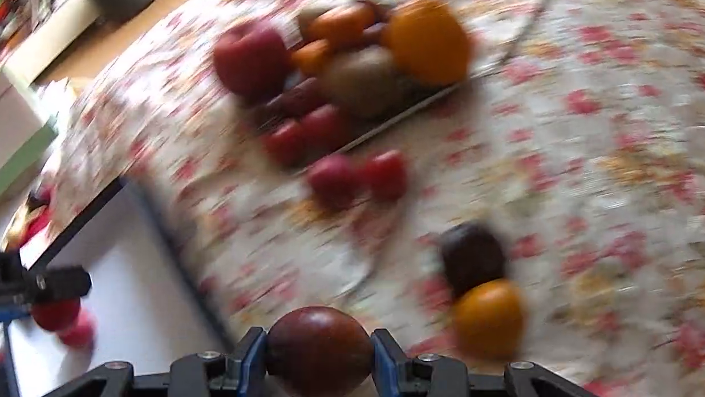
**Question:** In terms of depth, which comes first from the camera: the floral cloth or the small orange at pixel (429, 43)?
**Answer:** the floral cloth

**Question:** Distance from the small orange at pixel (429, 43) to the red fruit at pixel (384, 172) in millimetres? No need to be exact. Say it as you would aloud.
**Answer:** one hundred four millimetres

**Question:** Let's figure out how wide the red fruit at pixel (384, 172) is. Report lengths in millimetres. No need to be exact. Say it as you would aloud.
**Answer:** twenty-eight millimetres

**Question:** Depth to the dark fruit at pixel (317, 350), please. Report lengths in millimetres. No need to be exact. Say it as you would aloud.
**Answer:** one hundred twenty millimetres

